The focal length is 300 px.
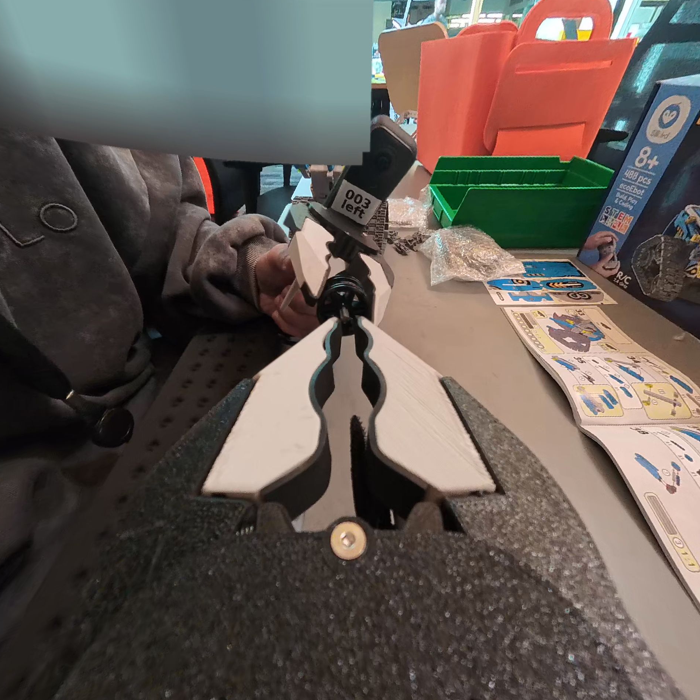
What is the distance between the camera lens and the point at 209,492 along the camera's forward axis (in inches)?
2.50

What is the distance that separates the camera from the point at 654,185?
1.209 feet

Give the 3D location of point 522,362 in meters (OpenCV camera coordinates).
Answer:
(0.194, 0.013, 0.332)

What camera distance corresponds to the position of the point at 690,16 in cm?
85.7

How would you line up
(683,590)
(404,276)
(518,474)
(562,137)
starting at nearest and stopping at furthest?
(518,474), (683,590), (404,276), (562,137)

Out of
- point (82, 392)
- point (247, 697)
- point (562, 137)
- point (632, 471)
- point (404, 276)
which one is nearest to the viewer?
point (247, 697)

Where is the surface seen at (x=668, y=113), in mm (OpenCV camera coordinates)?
(369, -274, 341)

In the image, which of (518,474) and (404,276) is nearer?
(518,474)

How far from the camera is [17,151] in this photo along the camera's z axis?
0.700ft

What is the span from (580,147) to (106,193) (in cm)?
83.3

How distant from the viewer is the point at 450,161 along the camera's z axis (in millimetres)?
603

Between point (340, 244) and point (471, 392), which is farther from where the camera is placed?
point (471, 392)

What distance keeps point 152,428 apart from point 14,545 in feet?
0.32

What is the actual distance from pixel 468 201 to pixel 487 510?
0.51 m

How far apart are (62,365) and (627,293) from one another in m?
0.68

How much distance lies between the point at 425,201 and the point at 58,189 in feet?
1.88

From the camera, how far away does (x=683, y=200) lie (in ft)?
1.12

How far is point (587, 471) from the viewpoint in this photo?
9.53 inches

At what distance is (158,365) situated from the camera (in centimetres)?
38.1

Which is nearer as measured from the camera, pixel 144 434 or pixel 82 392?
pixel 144 434

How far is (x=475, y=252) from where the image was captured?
42.6 centimetres

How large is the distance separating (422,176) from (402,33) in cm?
47.8

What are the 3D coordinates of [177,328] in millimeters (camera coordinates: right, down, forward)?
(-222, -28, 384)
